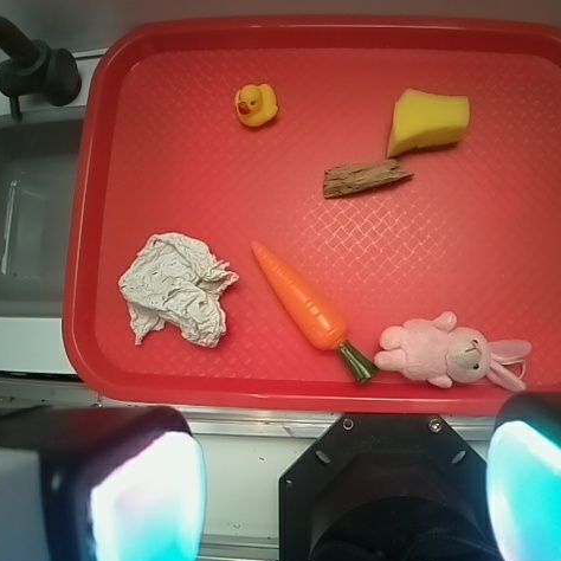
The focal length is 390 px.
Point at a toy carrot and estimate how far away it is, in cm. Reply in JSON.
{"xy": [305, 303], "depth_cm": 27.0}
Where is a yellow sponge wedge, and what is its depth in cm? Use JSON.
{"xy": [430, 123], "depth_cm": 28.1}
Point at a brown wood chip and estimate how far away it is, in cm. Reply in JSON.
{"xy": [363, 179], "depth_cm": 28.9}
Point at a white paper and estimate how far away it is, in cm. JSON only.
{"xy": [179, 289], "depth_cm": 27.2}
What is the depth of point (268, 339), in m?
0.286
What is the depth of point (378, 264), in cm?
29.0
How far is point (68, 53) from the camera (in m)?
0.300
